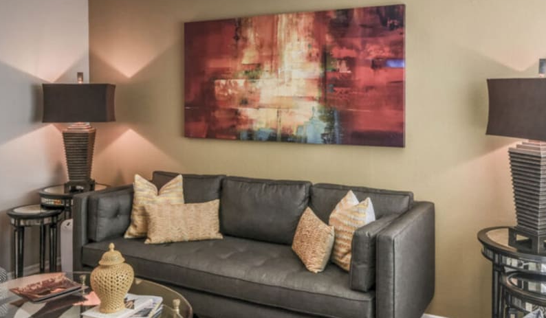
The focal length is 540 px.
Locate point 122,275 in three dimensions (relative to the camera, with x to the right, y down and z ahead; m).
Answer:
(-0.61, 0.48, 2.19)

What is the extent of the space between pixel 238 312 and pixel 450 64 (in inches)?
76.6

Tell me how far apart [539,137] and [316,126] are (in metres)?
1.56

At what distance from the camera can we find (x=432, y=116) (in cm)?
334

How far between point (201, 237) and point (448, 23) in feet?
6.79

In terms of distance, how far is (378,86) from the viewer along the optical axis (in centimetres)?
348

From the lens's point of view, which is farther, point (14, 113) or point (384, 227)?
point (14, 113)

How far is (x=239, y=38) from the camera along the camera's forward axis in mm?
4035

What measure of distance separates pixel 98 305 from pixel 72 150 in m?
2.23

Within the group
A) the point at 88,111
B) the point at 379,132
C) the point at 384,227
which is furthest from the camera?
the point at 88,111

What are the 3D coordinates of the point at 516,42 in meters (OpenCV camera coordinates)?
(1.40, -0.67, 3.09)

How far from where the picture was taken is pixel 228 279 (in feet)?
9.80

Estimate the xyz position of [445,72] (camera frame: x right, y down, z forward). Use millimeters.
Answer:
(1058, -528, 3286)

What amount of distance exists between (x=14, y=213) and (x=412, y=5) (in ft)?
10.3

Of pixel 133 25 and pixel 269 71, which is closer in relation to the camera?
pixel 269 71

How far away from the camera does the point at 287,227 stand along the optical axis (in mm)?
3494

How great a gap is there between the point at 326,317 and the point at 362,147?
4.22 ft

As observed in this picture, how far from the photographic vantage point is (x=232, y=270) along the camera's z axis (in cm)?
300

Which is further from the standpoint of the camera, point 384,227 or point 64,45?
point 64,45

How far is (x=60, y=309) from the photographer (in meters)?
2.38

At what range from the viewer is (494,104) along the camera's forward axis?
2.79 meters

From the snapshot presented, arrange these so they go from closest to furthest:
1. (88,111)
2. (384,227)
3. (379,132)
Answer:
(384,227), (379,132), (88,111)

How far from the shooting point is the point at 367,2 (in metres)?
3.54
